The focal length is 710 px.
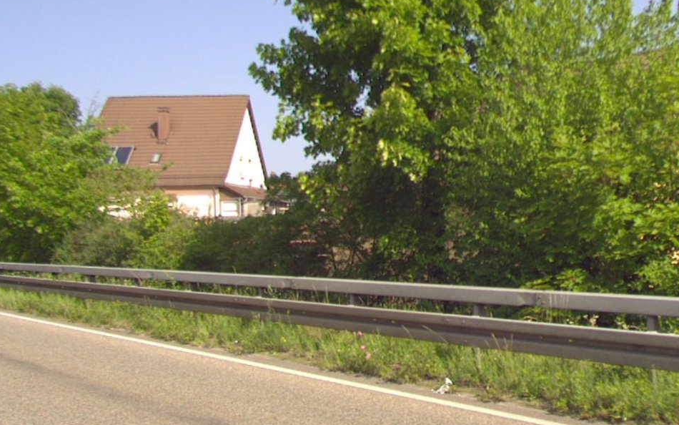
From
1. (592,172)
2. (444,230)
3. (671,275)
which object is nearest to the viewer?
(671,275)

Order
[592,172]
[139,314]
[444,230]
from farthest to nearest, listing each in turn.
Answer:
[139,314] > [444,230] > [592,172]

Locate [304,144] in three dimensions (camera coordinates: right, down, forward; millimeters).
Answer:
(-516, -1015, 11331)

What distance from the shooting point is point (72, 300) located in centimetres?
1538

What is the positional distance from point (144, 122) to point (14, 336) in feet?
132

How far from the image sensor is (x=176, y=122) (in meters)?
50.1

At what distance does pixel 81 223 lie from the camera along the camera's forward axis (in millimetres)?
21644

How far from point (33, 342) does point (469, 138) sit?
275 inches

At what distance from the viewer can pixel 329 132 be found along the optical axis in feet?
35.5

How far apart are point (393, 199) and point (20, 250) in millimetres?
16044

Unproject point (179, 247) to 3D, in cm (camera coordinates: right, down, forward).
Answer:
(-334, 72, 1607)

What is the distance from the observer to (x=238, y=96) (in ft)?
167

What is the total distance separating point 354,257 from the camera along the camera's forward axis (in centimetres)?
1267

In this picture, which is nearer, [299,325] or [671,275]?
[671,275]

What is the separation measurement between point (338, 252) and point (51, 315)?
5.50 m

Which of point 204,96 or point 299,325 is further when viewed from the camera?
point 204,96

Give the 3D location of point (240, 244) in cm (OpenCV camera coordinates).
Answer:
(-189, 61, 1451)

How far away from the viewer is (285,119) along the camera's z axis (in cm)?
1121

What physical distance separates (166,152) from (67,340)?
124ft

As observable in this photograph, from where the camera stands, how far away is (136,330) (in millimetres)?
11811

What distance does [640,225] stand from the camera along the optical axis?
7492mm

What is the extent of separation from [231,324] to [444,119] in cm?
417

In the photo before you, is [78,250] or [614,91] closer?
[614,91]
